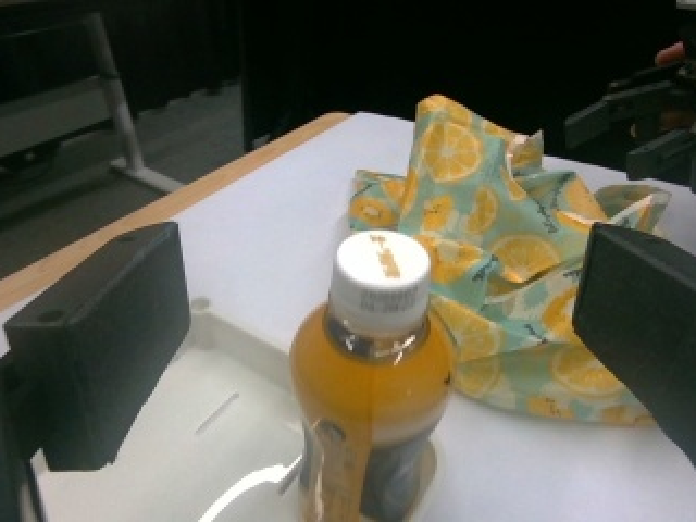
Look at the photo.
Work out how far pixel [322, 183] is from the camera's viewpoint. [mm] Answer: 526 mm.
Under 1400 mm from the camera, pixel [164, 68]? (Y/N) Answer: N.
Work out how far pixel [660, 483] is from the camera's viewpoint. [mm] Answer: 261 mm.
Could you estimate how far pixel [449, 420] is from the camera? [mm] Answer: 293 mm.
